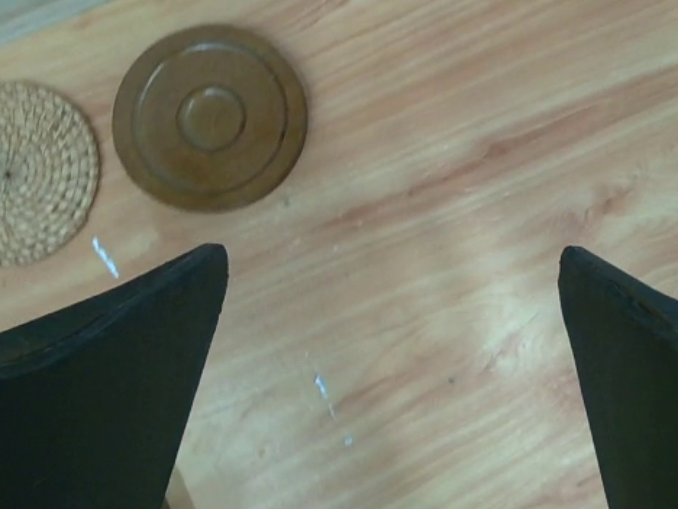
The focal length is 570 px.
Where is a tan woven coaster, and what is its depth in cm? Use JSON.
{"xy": [28, 163], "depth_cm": 31.9}
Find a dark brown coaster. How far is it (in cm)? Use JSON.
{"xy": [210, 118], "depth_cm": 32.1}
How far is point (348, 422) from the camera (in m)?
0.305
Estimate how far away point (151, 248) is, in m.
0.318
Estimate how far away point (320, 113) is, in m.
0.328
